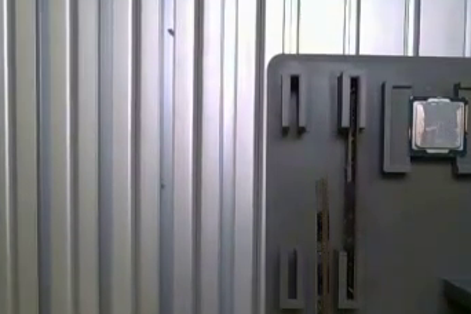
What is the distance between the camera and the square processor?
Answer:
336 millimetres
would the square processor be more than 20 millimetres across
Return a boolean.
Answer:
True
